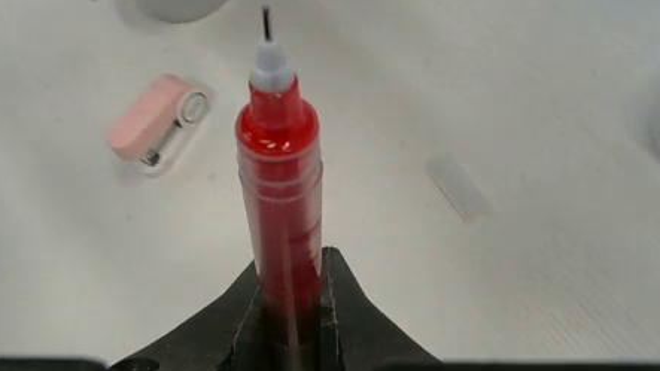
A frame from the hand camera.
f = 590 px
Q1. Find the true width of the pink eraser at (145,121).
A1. 2.6 cm.

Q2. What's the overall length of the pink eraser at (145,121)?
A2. 6.2 cm.

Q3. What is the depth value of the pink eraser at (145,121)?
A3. 35.4 cm.

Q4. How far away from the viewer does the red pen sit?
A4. 6.2 cm.

